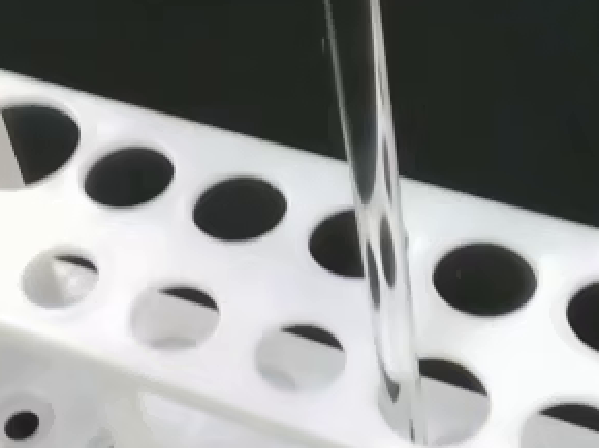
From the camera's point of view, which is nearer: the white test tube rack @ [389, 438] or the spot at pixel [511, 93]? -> the white test tube rack @ [389, 438]
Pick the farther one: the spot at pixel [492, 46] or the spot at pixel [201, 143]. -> the spot at pixel [492, 46]
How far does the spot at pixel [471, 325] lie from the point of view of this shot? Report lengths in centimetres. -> 26.1 cm
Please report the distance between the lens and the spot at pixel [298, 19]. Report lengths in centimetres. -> 45.5 cm
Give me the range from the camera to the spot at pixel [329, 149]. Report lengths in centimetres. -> 41.4 cm
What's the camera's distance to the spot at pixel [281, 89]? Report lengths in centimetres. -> 43.3 cm
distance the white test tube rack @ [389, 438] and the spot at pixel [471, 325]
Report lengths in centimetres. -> 3.2 cm
